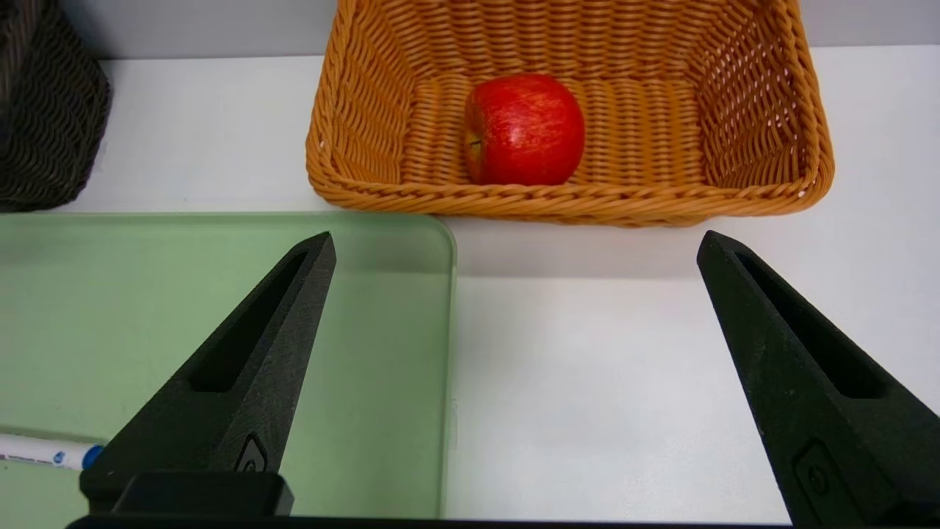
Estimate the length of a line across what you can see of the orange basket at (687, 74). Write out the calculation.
Actual span ≈ 29.6 cm
Edges: (312, 113), (823, 113)
Span in the image = 823 − 312 = 511 px
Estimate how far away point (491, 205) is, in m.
0.262
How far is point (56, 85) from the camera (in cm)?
35.4
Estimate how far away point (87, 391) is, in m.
0.324
